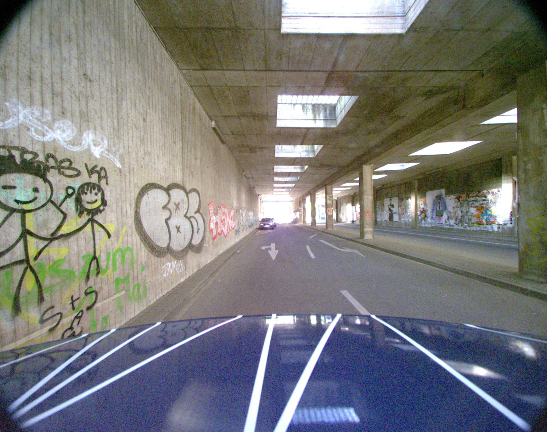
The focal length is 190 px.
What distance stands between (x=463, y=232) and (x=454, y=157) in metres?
5.61

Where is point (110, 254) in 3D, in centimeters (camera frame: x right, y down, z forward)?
(-216, 48, 252)

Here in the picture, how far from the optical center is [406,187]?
62.6 feet

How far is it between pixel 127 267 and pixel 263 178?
14.5 meters

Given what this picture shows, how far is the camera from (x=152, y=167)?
3.42 meters

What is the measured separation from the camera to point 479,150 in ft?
33.6

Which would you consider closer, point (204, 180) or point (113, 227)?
point (113, 227)

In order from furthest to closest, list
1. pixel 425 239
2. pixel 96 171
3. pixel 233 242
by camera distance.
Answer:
1. pixel 425 239
2. pixel 233 242
3. pixel 96 171

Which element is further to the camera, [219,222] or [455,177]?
[455,177]

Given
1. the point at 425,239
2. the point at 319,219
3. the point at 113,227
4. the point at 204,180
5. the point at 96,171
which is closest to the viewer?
the point at 96,171

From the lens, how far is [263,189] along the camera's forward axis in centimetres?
2360

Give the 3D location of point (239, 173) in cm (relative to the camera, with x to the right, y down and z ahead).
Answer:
(-233, -295, 1284)

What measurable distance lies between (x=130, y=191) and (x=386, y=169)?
16.5 m

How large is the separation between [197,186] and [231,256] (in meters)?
3.48

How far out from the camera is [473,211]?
1282 cm

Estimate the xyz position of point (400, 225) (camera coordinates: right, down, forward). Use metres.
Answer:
(13.23, 0.74, 20.24)

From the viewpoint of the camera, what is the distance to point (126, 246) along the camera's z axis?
2.79 meters

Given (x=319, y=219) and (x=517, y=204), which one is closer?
(x=517, y=204)

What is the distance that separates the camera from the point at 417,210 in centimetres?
1761

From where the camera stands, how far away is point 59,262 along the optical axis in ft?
6.28

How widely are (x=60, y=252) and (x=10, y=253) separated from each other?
0.37 meters

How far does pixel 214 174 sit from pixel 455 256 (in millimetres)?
9308

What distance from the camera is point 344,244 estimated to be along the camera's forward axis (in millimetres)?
10393
